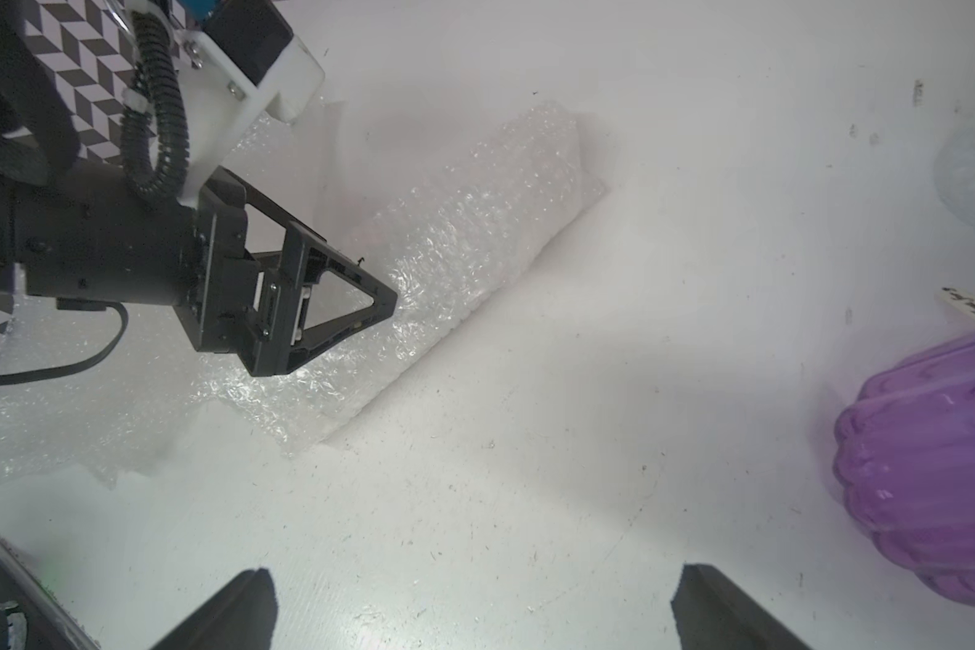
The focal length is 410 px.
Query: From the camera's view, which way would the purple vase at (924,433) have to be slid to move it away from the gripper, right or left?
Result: Right
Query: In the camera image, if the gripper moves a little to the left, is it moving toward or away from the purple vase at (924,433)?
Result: Away from
